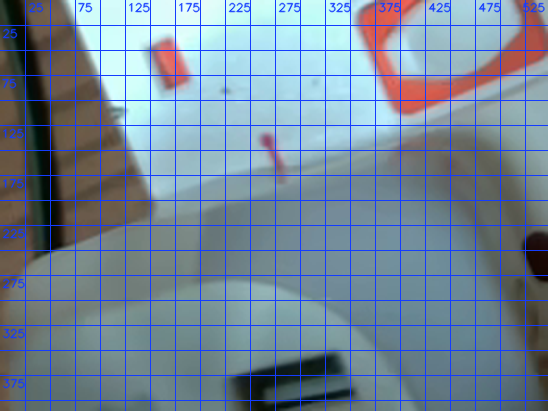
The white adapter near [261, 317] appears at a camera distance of 8.1 cm.
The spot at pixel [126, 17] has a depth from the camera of 11.4 cm.
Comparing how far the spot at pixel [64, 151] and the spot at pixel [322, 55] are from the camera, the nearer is the spot at pixel [322, 55].
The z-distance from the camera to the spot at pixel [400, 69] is 10.1 cm.
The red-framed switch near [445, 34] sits 9.9 cm from the camera.
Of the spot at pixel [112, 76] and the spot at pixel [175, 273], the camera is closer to the spot at pixel [175, 273].
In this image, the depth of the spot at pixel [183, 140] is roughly 11.6 cm.
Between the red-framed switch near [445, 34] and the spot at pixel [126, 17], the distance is 4.8 cm.
